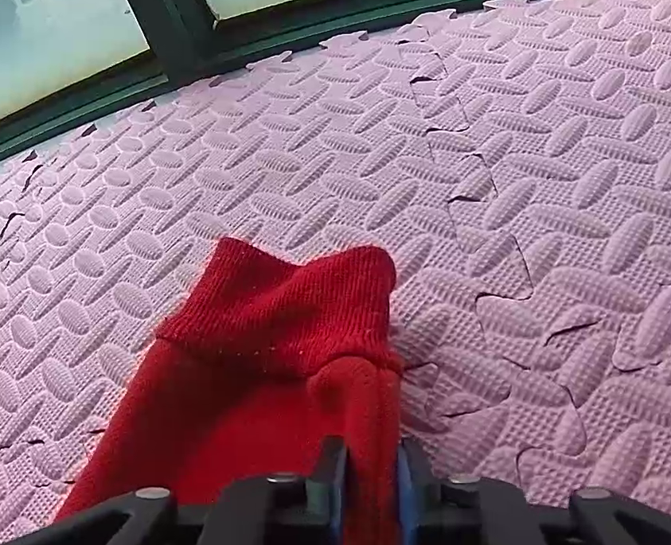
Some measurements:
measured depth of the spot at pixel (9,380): 0.261 m.
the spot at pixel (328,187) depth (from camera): 0.280 m.
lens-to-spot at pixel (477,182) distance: 0.253 m.
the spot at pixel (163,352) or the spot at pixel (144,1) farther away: The spot at pixel (144,1).
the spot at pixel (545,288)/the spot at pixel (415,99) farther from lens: The spot at pixel (415,99).
